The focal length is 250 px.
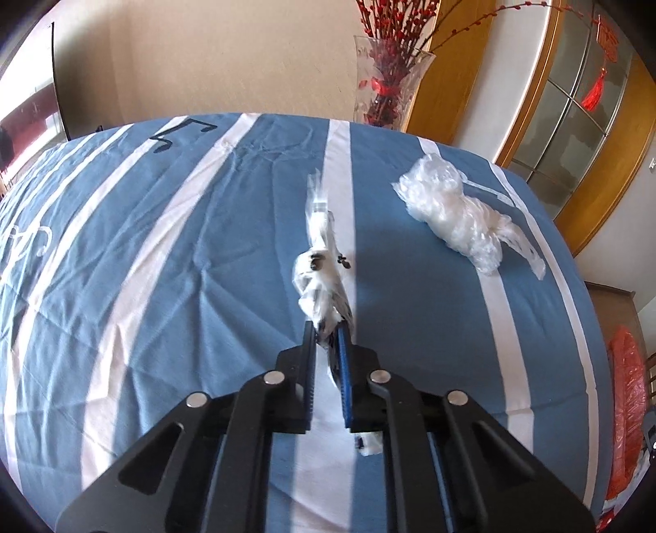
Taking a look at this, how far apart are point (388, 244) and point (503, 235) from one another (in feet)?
0.338

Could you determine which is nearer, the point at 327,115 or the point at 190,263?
the point at 190,263

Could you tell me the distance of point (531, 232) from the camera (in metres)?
0.236

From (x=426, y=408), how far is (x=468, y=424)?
17 mm

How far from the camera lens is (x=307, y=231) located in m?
0.182

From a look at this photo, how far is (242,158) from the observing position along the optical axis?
9.29 inches

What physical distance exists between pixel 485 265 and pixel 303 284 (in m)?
0.149

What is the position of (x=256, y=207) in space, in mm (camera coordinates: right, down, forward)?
(-55, -48, 192)

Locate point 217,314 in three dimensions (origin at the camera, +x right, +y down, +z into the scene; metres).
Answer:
(-0.062, 0.027, 0.135)

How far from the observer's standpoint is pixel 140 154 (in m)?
0.238

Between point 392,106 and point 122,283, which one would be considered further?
point 392,106

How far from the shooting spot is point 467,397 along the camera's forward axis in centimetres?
6.5

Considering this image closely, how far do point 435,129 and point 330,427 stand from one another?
0.807 metres

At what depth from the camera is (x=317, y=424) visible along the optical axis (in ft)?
0.350

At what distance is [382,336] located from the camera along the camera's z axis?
0.459 feet

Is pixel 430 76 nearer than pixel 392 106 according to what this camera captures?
No

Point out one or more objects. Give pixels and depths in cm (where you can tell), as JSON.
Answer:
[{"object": "crumpled clear bag", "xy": [455, 215]}, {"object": "spotted white plastic bag", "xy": [321, 274], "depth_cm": 11.8}, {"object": "blue striped bench", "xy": [172, 263], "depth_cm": 15.1}]

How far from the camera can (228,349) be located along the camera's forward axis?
0.124m
